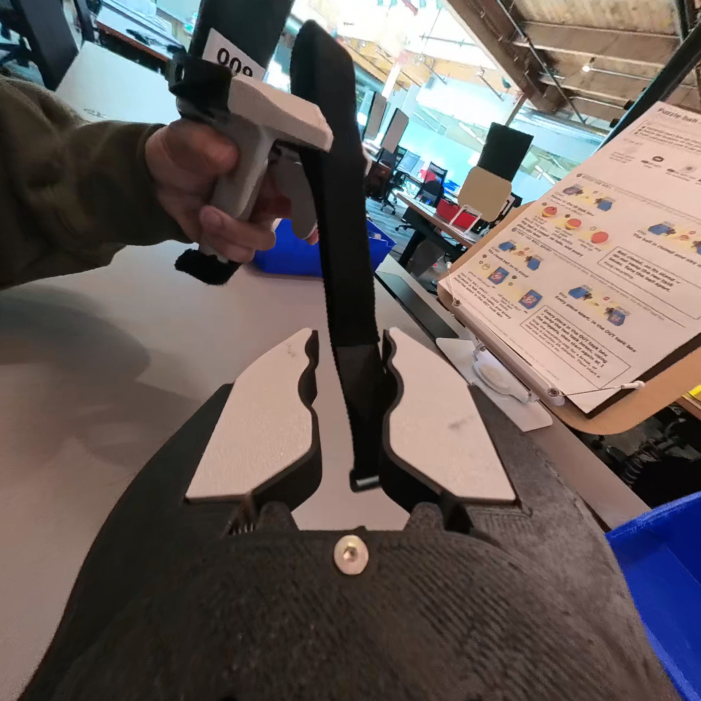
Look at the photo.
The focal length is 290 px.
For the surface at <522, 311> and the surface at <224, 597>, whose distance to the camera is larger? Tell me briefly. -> Looks like the surface at <522, 311>.
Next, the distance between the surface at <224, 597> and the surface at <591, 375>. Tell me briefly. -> About 469 mm.
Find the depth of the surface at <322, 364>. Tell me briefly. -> Somewhere near 389 mm.
